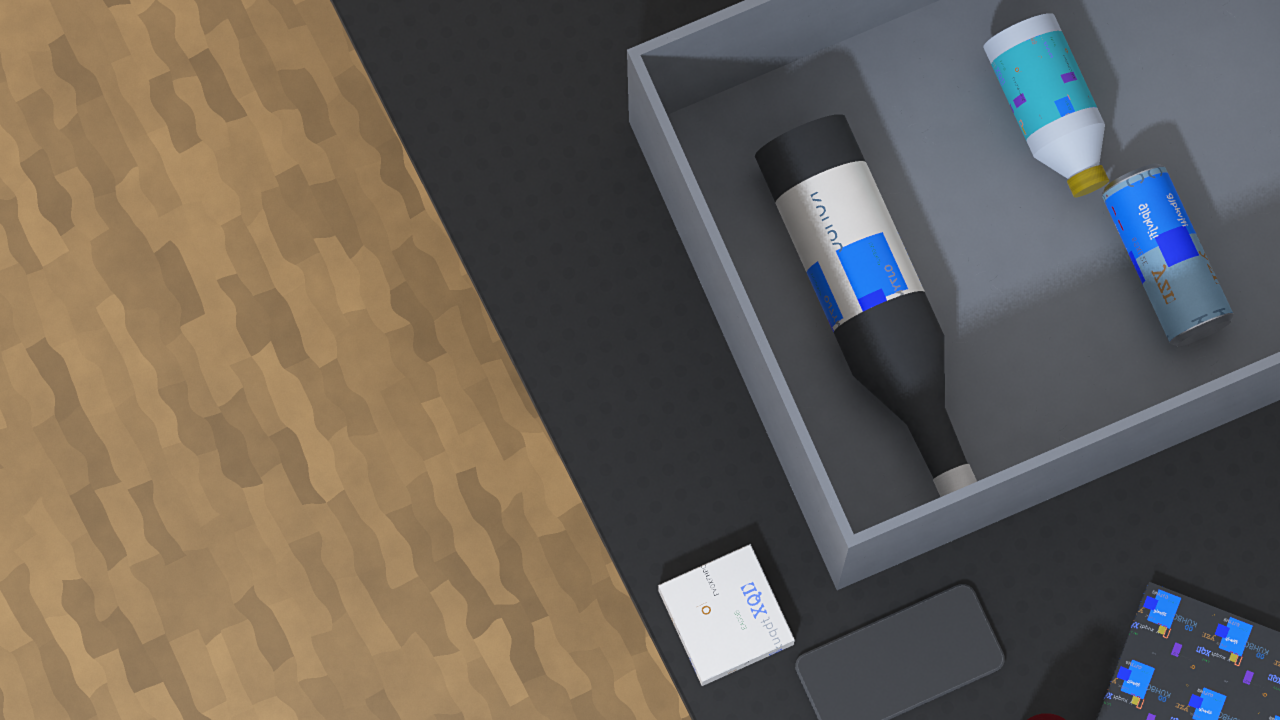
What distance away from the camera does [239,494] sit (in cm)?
421.4

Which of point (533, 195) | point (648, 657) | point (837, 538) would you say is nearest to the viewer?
point (837, 538)

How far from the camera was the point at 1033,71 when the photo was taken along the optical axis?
348.7 cm

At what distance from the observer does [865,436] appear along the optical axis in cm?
349.5

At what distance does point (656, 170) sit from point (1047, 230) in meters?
0.307

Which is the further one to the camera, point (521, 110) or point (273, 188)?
point (273, 188)

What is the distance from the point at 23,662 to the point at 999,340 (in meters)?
1.119

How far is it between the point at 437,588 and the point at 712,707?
77.8 cm

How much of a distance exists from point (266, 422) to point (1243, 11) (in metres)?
1.106

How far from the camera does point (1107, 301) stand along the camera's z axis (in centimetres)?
351.3

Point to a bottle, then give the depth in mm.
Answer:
[866,283], 3440 mm

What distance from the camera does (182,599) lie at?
13.765 ft

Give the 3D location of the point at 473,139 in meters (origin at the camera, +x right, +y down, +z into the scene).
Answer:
(-0.129, -0.171, 3.543)

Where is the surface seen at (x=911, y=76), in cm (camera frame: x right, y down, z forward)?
(21.1, -22.0, 354.8)

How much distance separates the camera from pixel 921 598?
3.474 m

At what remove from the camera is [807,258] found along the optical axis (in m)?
3.467

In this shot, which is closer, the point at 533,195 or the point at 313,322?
the point at 533,195

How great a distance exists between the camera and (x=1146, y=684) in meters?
3.445
